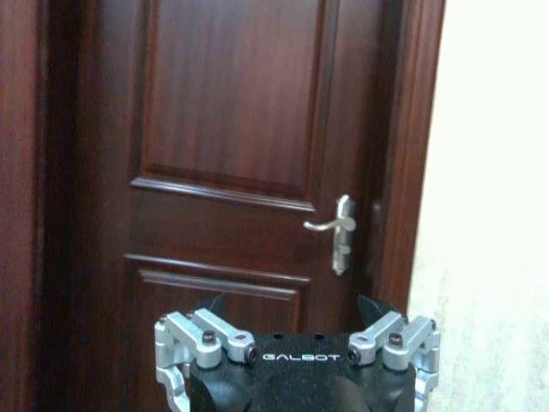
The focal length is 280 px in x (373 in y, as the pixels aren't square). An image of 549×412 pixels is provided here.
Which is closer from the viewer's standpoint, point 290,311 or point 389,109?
point 389,109

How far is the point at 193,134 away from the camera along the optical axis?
0.635m

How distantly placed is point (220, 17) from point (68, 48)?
0.314 meters

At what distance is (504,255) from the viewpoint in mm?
601

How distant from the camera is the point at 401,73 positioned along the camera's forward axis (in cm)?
56.4

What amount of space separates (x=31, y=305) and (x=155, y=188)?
0.930ft

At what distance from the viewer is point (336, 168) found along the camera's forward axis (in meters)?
0.660

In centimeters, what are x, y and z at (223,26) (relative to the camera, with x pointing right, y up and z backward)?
(-12.7, 30.7, -62.6)

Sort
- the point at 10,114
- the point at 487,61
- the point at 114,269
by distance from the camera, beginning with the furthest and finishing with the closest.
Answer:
1. the point at 114,269
2. the point at 487,61
3. the point at 10,114

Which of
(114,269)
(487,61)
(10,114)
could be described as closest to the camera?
(10,114)

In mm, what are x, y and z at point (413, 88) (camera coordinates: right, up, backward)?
(266, 177, -551)

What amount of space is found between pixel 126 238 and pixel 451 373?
0.764 meters

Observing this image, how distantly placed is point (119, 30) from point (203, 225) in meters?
0.369

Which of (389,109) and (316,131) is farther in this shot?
(316,131)

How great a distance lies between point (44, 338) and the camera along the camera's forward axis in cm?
56.1

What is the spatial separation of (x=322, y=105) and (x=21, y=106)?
23.38 inches

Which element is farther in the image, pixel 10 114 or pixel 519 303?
pixel 519 303

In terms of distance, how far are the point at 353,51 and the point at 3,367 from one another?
872 millimetres

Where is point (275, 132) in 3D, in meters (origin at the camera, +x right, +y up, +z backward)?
(-0.009, 0.131, -0.646)

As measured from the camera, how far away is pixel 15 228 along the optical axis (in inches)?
20.57

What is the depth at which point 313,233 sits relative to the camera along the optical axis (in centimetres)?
66.5

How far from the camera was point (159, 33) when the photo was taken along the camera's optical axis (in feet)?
2.021

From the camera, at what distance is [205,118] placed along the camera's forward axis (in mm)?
634
